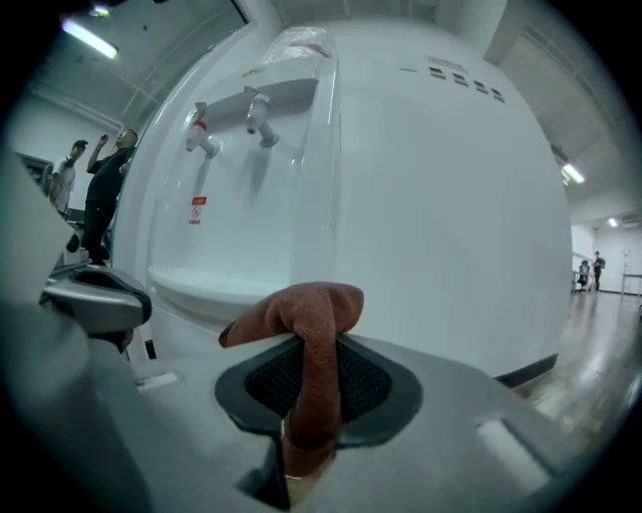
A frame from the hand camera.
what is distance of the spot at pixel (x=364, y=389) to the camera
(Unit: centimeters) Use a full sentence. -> In this image, the depth of the spot at pixel (x=364, y=389) is roughly 6.7 centimeters.
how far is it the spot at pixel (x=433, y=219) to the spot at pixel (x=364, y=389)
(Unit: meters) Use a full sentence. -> The spot at pixel (x=433, y=219) and the spot at pixel (x=364, y=389) sit about 0.257 meters from each other.
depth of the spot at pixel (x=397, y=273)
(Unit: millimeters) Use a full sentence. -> The distance from the camera to the spot at pixel (x=397, y=273) is 202 millimeters.
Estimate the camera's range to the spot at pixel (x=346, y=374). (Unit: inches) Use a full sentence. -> The estimated depth of the spot at pixel (x=346, y=374) from the camera is 3.3 inches.
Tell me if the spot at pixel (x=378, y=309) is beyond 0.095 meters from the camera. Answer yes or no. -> Yes
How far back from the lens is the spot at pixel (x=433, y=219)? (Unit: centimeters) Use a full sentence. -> Looking through the camera, the spot at pixel (x=433, y=219) is about 21.2 centimeters away.
